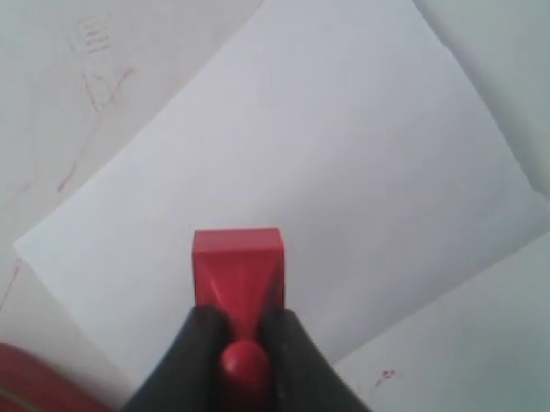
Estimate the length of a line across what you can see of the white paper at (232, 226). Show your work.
Actual span ≈ 14.5 cm
Endpoints: (79, 326), (465, 74)
Apparent span = √((465 - 79)² + (326 - 74)²) = 461 px
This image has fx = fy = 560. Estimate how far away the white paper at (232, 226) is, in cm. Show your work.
Depth = focal length × actual span / apparent span = 560 × 14.5 / 461 = 17.6 cm
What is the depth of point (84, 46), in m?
0.166
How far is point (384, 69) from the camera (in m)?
0.166
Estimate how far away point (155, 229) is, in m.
0.178
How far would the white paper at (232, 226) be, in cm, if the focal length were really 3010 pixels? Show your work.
Depth = focal length × actual span / apparent span = 3010 × 14.5 / 461 = 94.7 cm
